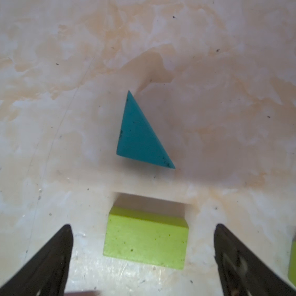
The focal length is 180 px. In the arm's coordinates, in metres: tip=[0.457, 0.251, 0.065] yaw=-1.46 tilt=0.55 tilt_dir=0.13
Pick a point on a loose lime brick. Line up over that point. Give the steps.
Loose lime brick: pixel (146, 237)
Spot straight below the gripper: (141, 212)
Error right in the image ~ 0.003 m
Error up in the image ~ -0.014 m
Image right, in the arm's axes = (cos(yaw), sin(yaw)) = (cos(-1.46), sin(-1.46)) = (0.111, -0.994)
Image up, in the arm's axes = (-sin(yaw), cos(yaw)) = (0.994, 0.111)
Move = error right * image right + error up * image up = 0.003 * (0.111, -0.994) + (-0.014) * (0.994, 0.111) = (-0.014, -0.005) m
New position = tip + move = (0.457, 0.251) + (-0.014, -0.005) = (0.443, 0.246) m
Length of the move = sqrt((-0.014)**2 + (-0.005)**2) = 0.015 m
Lined up before the move (within 0.02 m)? 0.015 < 0.02, so yes
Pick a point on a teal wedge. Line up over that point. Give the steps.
Teal wedge: pixel (139, 134)
Spot straight below the gripper: (141, 212)
Error right in the image ~ -0.001 m
Error up in the image ~ 0.053 m
Image right, in the arm's axes = (cos(yaw), sin(yaw)) = (cos(-1.46), sin(-1.46)) = (0.111, -0.994)
Image up, in the arm's axes = (-sin(yaw), cos(yaw)) = (0.994, 0.111)
Move = error right * image right + error up * image up = -0.001 * (0.111, -0.994) + 0.053 * (0.994, 0.111) = (0.053, 0.007) m
New position = tip + move = (0.457, 0.251) + (0.053, 0.007) = (0.510, 0.258) m
Length of the move = sqrt(0.053**2 + 0.007**2) = 0.053 m
Lined up before the move (within 0.02 m)? 0.053 >= 0.02, so no
